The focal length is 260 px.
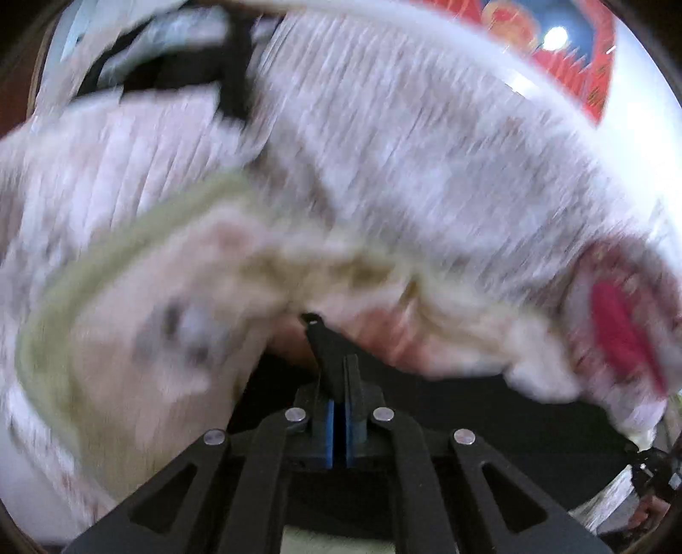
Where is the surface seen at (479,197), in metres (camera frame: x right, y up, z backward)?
(0.290, 0.195, -0.451)

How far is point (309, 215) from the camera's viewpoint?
0.45 m

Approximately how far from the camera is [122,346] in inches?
6.13

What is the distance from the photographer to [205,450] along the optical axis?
0.06 meters

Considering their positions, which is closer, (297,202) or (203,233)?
(203,233)

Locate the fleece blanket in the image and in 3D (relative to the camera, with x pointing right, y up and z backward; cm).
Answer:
[141, 362], at (-14.9, -5.3, -15.4)

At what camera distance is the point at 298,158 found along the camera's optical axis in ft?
1.40

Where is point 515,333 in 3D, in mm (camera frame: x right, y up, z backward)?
(316, -72, -382)

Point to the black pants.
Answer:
(490, 422)

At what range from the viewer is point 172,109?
245 millimetres

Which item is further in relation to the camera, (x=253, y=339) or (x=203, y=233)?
(x=203, y=233)

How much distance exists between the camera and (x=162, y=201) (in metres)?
0.24

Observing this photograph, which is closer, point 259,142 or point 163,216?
point 163,216

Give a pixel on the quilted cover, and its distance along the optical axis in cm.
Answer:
[426, 149], 43.1 cm

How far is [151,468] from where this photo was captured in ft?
0.34

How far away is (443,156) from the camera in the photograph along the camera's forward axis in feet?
1.43

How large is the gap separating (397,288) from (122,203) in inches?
14.73

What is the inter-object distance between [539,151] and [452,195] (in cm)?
23.9

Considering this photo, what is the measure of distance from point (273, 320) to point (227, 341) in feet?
0.19

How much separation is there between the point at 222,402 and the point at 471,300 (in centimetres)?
40.2
